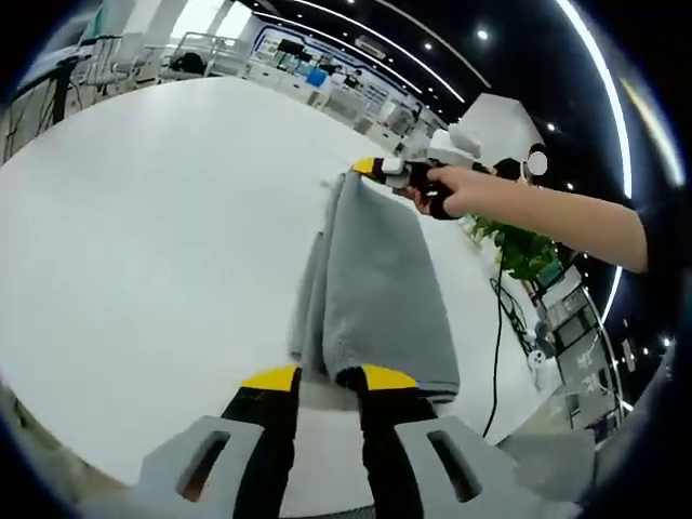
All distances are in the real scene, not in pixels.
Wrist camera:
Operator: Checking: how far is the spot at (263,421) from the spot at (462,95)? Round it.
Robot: 5.89 m.
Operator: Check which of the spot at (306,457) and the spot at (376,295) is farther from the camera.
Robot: The spot at (376,295).
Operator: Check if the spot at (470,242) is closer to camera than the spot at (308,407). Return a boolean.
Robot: False
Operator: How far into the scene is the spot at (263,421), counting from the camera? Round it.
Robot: 0.06 m.
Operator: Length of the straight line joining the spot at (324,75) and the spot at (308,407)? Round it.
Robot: 3.63 m.
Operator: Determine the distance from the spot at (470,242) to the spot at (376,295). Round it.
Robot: 0.75 m.
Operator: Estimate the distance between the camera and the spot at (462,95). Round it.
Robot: 3.56 m.
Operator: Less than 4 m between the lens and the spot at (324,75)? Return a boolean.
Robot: True
